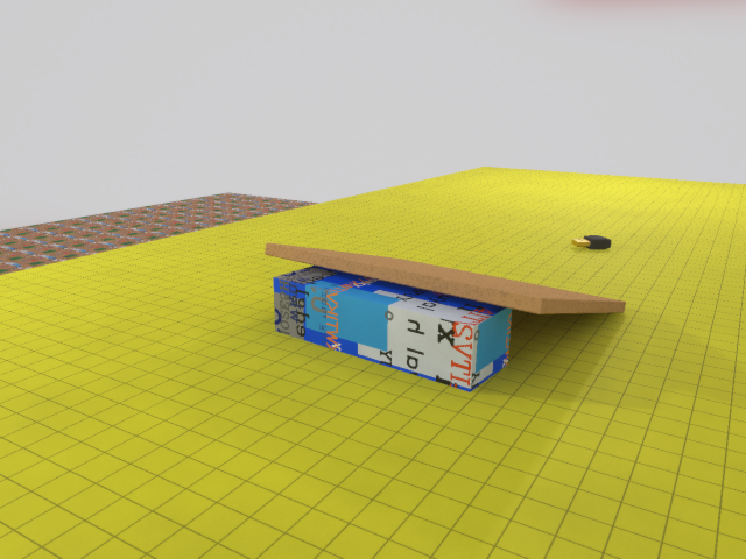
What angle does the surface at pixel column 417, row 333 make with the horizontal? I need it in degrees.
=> 90 degrees.
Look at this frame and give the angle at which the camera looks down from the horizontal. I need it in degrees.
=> 16 degrees.
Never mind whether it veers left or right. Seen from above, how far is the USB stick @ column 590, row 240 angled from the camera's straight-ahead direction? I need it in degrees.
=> 82 degrees.
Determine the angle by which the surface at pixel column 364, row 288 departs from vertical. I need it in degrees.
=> 90 degrees.
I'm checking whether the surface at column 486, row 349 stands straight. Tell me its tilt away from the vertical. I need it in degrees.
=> 0 degrees.
